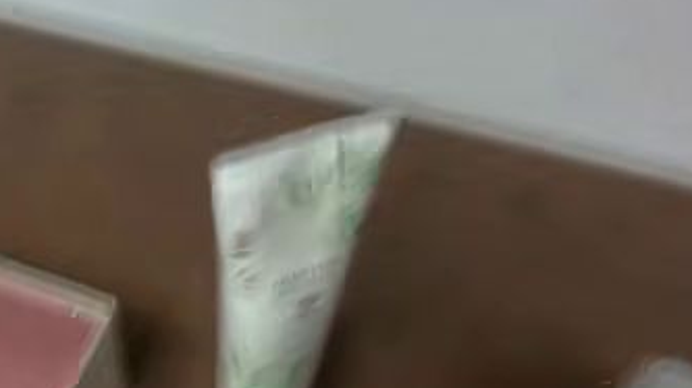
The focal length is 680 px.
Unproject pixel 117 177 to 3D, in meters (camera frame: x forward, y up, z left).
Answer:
(0.496, 0.013, 0.173)

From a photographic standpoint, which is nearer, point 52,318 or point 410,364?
point 52,318

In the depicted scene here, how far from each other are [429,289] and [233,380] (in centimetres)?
17.9

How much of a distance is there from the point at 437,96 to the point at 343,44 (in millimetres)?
91

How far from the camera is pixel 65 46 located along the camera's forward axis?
1.952 feet

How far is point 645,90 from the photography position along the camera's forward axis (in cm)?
54.5

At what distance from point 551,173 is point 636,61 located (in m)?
0.10

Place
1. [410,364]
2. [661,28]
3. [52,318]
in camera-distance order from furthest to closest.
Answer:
[661,28]
[410,364]
[52,318]

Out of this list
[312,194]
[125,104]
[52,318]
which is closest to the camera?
[312,194]

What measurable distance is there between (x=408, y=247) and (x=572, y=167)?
18.0 cm

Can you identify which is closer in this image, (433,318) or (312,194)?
(312,194)

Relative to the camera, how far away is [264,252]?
0.26 m

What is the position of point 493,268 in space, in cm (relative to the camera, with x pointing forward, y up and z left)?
(49.4, -5.4, -10.4)

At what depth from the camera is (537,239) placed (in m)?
0.52

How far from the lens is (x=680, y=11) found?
49.8cm

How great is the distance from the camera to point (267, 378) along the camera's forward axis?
0.33 meters

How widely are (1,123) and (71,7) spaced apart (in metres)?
0.15

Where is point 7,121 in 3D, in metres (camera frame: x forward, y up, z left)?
(0.518, 0.059, 0.272)

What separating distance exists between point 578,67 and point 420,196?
156 millimetres

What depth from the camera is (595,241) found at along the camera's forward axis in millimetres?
528

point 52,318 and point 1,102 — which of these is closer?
point 52,318

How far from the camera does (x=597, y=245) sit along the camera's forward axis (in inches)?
20.68

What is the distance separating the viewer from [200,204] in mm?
490
